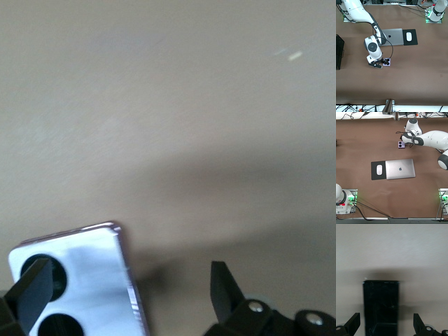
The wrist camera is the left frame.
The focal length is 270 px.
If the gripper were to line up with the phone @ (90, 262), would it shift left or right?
Left
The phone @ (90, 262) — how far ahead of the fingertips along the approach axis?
About 1.3 centimeters
